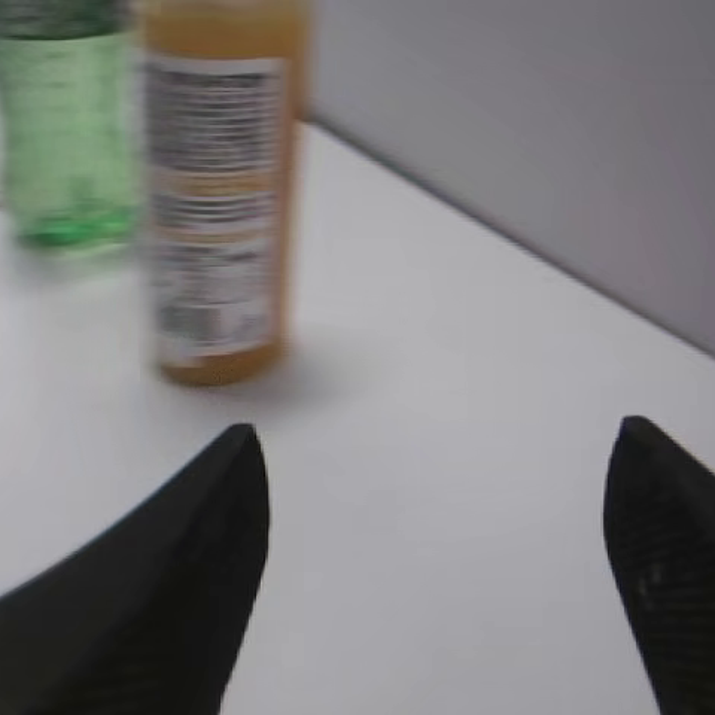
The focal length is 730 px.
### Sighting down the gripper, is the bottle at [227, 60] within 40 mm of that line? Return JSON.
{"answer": false}

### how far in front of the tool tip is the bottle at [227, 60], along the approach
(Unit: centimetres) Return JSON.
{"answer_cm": 12.5}

